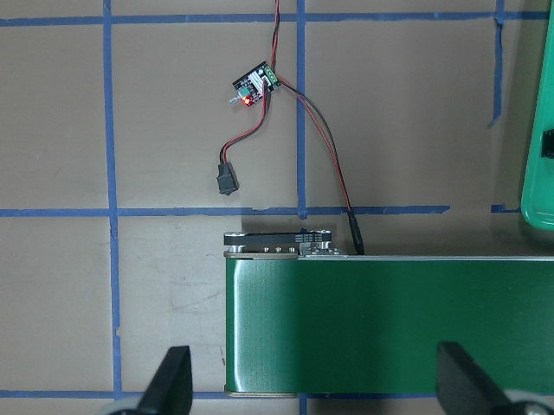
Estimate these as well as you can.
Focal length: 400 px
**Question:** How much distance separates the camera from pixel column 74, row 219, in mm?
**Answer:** 517 mm

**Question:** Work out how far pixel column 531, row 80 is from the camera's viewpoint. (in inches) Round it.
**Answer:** 20 in

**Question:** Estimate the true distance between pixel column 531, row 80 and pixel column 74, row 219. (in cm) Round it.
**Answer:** 61 cm

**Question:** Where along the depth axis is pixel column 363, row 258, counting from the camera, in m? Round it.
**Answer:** 0.44 m

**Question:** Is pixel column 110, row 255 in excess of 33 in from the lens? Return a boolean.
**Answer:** false

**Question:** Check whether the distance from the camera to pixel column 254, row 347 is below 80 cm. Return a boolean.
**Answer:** true

